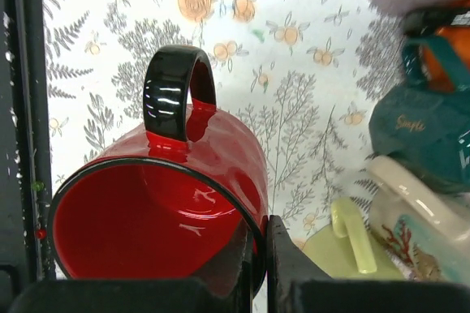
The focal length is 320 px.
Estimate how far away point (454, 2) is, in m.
0.22
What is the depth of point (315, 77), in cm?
28.0
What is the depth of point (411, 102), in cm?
24.6
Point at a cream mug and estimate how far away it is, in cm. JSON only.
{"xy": [451, 239], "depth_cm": 22.0}
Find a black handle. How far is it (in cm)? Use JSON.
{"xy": [177, 67], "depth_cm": 10.5}
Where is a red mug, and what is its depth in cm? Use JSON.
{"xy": [150, 209], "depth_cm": 17.3}
